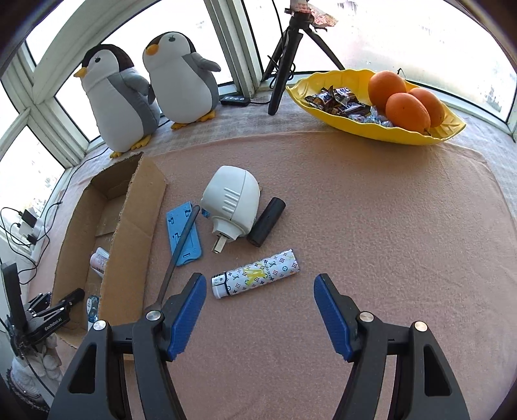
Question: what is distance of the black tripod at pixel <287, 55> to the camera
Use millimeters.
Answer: 227 millimeters

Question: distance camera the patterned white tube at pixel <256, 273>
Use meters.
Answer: 0.174 meters

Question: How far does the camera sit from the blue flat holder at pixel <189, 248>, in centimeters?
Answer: 20.9 centimeters

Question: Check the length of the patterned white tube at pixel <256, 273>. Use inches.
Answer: 3.2 inches

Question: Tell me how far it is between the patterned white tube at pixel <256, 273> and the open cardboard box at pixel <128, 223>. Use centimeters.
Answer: 14.7 centimeters

